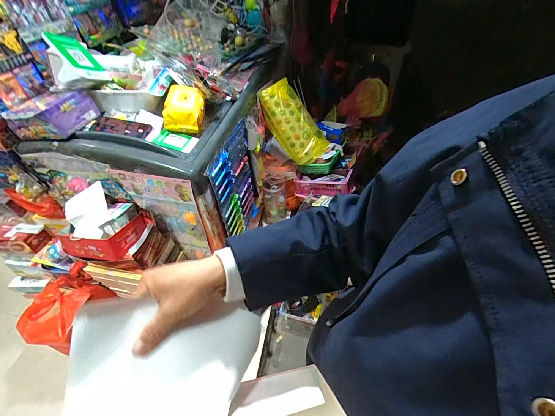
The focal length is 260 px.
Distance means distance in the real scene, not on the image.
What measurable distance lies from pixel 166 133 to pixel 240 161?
315 millimetres

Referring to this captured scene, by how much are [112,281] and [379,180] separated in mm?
987

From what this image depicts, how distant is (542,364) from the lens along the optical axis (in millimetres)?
121

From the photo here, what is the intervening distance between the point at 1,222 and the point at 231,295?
1.416 m

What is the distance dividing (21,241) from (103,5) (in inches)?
40.61

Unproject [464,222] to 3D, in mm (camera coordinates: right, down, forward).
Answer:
(122, 10, 169)

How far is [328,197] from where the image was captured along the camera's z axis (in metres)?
1.309

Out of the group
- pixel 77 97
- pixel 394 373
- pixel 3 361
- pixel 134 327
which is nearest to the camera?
pixel 394 373

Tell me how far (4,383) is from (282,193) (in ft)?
4.580

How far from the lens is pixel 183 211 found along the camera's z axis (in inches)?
33.19

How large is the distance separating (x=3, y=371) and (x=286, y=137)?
1.571 m

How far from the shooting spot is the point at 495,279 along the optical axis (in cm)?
14.9

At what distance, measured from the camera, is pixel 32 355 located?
1.093 m

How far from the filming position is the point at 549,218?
5.16 inches

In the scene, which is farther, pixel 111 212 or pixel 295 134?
pixel 295 134

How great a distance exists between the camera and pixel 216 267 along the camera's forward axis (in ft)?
1.018

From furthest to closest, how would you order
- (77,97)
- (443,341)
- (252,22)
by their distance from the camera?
(252,22) > (77,97) > (443,341)

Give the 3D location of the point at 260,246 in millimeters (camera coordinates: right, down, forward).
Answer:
(-21, 48, 327)

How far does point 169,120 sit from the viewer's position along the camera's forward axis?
0.804 m

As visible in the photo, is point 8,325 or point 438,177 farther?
point 8,325

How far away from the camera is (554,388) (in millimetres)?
115

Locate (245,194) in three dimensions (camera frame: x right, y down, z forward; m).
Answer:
(-0.139, -0.060, 1.126)

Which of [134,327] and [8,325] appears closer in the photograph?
[134,327]
